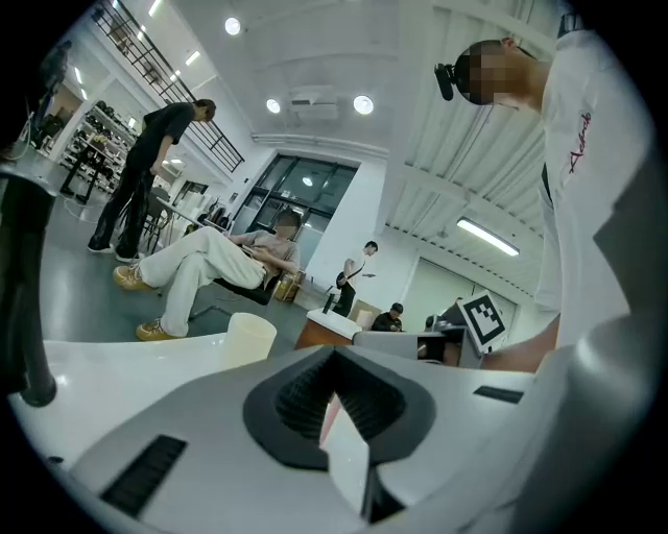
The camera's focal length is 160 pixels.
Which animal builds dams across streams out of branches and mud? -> Beavers build dams across streams out of branches and mud.
the depth at the cup at (249, 336)? -> 23 cm or so.
How far away from the viewer does point (343, 214) sit? -> The camera is 393 cm from point (343, 214).
What's the camera's distance to point (388, 263)? -> 354 cm.
In three-dimensional space, how far apart are the cup at (249, 336) and point (271, 171)? -> Roughly 650 cm in a straight line.
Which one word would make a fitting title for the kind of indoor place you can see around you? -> Workshop
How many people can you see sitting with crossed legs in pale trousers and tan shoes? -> Just one
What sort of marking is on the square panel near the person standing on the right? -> It has a blocky black-and-white pattern, like a fiducial marker.
